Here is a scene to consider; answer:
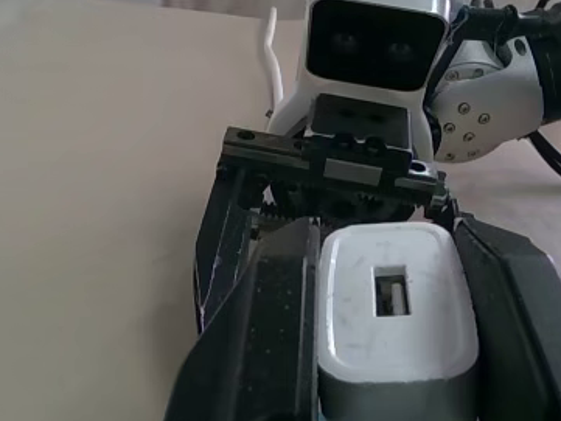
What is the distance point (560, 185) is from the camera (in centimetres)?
34.0

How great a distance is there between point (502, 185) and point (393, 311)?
27.3cm

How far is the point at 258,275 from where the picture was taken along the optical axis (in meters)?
0.083

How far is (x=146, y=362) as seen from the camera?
0.618ft

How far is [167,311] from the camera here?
8.24 inches

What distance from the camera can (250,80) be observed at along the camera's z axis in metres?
0.453

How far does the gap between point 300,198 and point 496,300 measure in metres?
0.137

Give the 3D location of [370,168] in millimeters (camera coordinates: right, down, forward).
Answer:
(30, -14, 200)

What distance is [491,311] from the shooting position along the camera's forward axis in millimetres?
75

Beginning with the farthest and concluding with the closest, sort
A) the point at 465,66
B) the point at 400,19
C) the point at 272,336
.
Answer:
the point at 465,66, the point at 400,19, the point at 272,336

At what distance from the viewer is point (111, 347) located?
0.193m

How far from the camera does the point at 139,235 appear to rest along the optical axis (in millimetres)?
250

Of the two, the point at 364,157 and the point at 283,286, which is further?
the point at 364,157

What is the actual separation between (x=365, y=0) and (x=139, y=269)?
125 mm

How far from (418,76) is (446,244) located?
11.6 cm

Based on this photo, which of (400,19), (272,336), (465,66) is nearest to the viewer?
(272,336)

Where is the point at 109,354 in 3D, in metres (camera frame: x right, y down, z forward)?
(-0.051, 0.044, 0.190)

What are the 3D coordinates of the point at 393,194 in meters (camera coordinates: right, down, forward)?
(0.039, -0.005, 0.208)

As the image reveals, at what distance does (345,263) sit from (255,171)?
4.56 inches

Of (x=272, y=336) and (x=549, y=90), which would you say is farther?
(x=549, y=90)

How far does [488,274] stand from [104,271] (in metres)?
0.174

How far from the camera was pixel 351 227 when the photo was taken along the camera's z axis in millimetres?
101
